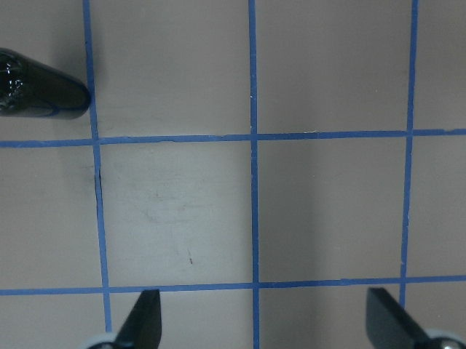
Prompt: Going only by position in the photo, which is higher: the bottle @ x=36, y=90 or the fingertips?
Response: the bottle @ x=36, y=90

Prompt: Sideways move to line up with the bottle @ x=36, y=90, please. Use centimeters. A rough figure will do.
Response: left 23

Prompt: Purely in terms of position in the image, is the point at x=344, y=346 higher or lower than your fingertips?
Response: lower

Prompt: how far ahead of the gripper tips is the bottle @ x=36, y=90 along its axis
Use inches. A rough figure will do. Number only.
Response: 9

